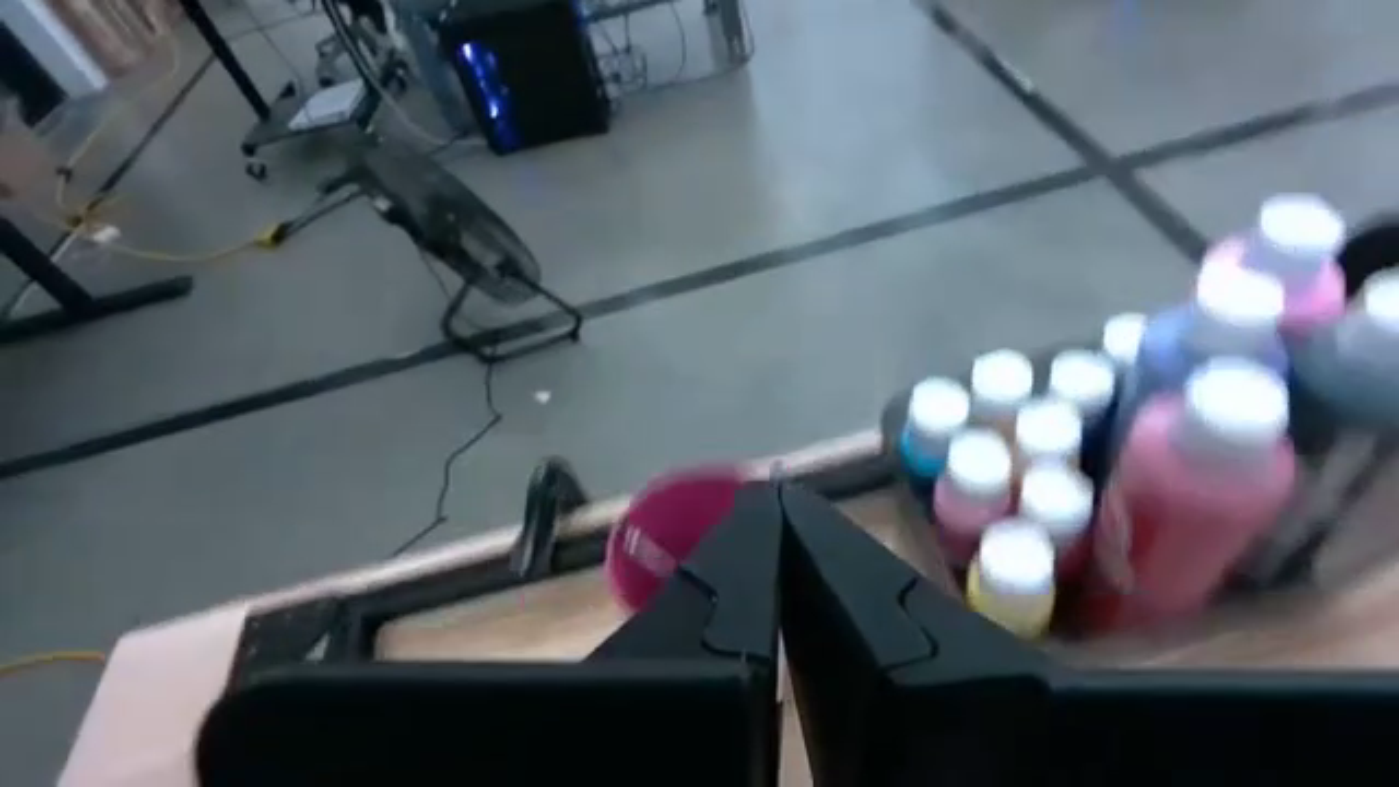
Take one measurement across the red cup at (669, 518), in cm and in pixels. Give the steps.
Physical size ≈ 6.4 cm
Edge pixels: (609, 584), (716, 468)
Apparent size = √((716 − 609)² + (584 − 468)²) = 158 px
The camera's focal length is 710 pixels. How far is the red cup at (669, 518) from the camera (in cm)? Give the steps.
Distance = focal length × physical size ÷ apparent size = 710 × 6.4 ÷ 158 = 28.8 cm
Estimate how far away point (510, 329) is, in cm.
189.7
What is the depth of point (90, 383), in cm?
208.9
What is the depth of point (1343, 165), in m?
1.73
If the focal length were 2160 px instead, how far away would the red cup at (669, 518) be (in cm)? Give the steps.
Distance = focal length × physical size ÷ apparent size = 2160 × 6.4 ÷ 158 = 87.5 cm
